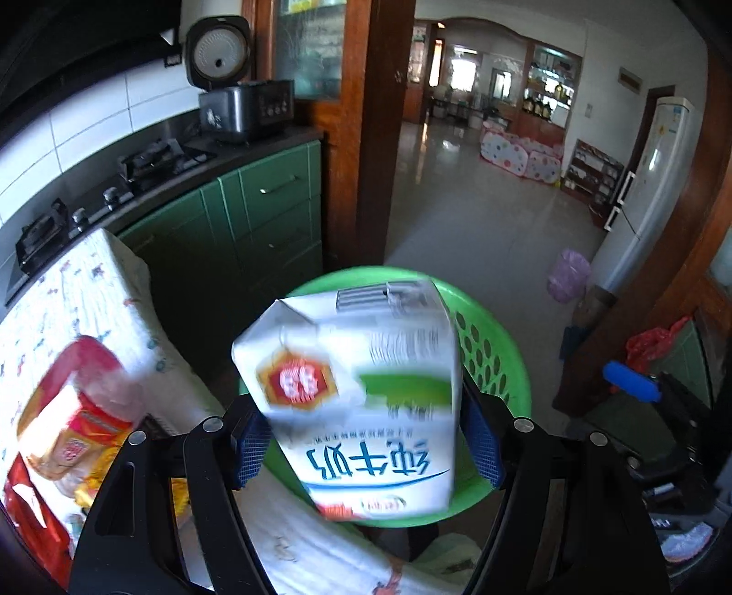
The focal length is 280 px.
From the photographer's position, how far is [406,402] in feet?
0.286

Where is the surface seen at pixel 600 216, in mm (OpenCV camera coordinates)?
(2854, -969, 2509)

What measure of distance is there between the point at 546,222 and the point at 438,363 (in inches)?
107.47

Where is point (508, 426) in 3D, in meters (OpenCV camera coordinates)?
(0.044, 0.041, 0.073)

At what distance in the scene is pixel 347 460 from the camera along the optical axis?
3.59 inches

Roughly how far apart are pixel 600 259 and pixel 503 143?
2282 millimetres

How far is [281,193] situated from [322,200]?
265 mm

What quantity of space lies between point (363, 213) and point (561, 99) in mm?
4241

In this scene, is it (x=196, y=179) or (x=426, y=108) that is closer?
(x=196, y=179)

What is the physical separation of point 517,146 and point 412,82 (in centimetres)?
238.8

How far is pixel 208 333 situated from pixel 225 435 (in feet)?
3.063

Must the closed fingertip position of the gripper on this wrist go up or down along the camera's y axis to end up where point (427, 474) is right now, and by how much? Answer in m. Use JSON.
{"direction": "down", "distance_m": 0.035}

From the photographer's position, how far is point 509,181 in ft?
9.070

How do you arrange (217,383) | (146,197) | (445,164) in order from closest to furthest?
(146,197)
(217,383)
(445,164)

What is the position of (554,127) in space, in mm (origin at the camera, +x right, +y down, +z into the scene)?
(2763, -2501, 2959)

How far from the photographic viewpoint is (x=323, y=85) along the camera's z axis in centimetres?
81.7

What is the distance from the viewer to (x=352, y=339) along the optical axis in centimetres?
8.5

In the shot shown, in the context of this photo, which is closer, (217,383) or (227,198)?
(227,198)

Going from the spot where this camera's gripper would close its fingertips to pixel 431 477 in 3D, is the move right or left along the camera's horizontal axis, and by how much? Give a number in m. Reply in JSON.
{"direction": "right", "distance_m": 0.025}

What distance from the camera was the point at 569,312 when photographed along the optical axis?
55.09 inches

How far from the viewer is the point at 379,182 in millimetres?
1072

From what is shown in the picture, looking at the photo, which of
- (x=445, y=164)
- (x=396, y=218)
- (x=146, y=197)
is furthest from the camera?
(x=445, y=164)

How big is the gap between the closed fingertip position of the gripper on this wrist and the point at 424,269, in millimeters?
1450

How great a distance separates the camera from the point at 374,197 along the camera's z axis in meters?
1.101

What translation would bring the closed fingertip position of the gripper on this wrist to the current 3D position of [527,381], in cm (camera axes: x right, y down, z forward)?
(16.3, 5.4, 11.5)

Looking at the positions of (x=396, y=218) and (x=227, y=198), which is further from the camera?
(x=396, y=218)

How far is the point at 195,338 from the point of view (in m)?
0.803
